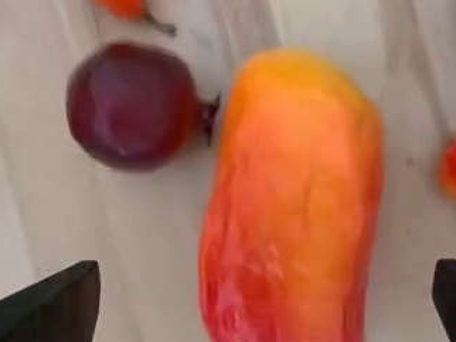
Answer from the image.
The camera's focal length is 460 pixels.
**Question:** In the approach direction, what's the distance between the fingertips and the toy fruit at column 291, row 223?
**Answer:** ~20mm.

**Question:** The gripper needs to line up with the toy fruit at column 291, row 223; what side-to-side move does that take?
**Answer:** 9mm to the right.

